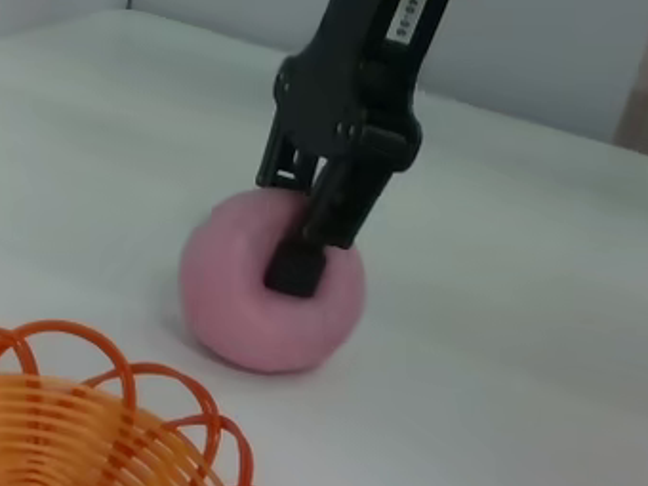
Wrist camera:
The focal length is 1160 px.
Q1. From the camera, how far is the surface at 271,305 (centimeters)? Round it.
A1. 40 centimeters

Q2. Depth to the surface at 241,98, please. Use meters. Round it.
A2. 0.72 meters

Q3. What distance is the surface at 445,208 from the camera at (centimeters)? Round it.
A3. 61 centimeters

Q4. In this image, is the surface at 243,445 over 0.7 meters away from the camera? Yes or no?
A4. no

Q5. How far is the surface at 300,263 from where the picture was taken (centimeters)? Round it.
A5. 40 centimeters

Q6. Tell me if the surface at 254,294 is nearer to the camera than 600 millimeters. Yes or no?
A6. yes

